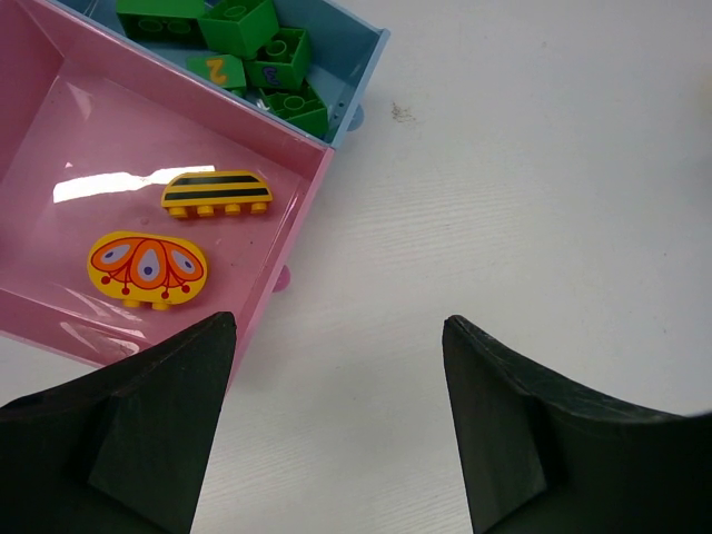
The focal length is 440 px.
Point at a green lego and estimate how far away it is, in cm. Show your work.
Location: (147, 19)
Opposite edges: (120, 22), (197, 22)
Span in pixels = 197 - 120 = 77 px
Real span ≈ 4.3 cm
Depth = focal length × real span / span in pixels = 440 × 4.3 / 77 = 24.6 cm
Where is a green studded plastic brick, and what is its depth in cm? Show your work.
Location: (238, 27)
Opposite edges: (200, 28), (278, 28)
Span in pixels = 278 - 200 = 78 px
Real span ≈ 4.4 cm
Depth = focal length × real span / span in pixels = 440 × 4.4 / 78 = 24.8 cm
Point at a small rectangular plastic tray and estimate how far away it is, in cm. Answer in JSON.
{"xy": [102, 122], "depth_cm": 26.4}
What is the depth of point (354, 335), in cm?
31.1
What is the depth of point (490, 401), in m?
0.10
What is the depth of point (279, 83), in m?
0.26
